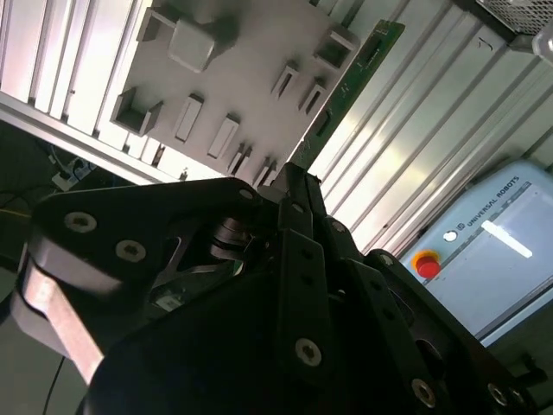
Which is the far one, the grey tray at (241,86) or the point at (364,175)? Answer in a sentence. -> Of the grey tray at (241,86) and the point at (364,175), the more distant from the viewpoint is the point at (364,175).
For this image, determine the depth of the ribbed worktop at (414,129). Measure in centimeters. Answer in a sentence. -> The distance from the camera to the ribbed worktop at (414,129) is 41.1 centimetres.
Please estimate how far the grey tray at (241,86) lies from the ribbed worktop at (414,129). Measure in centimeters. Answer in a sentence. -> distance from the grey tray at (241,86) to the ribbed worktop at (414,129) is roughly 21.2 centimetres
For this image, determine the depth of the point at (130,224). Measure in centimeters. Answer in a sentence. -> The camera is separated from the point at (130,224) by 8.1 centimetres.
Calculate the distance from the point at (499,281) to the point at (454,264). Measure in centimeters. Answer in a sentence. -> Going straight from the point at (499,281) to the point at (454,264) covers 8.2 centimetres.
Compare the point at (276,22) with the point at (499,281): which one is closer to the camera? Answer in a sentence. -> Comparing the point at (276,22) with the point at (499,281), the nearer to the camera is the point at (276,22).
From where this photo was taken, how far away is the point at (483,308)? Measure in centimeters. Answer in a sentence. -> The distance between the lens and the point at (483,308) is 51.6 centimetres.
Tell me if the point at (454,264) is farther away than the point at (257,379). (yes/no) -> yes
